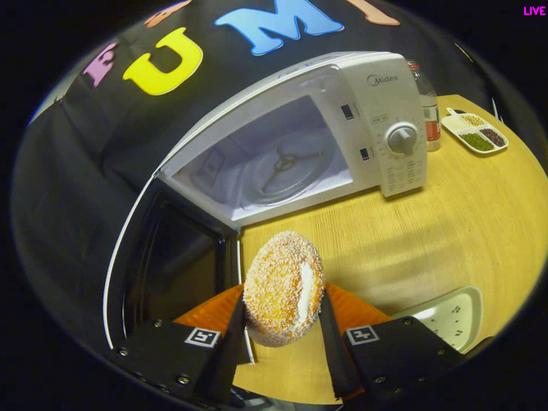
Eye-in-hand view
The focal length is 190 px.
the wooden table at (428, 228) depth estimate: 19.9 cm
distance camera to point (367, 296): 20.4 cm
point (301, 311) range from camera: 9.5 cm
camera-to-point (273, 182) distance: 38.7 cm
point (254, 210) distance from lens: 37.6 cm
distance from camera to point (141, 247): 18.6 cm
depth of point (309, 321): 9.2 cm
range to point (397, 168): 20.6 cm
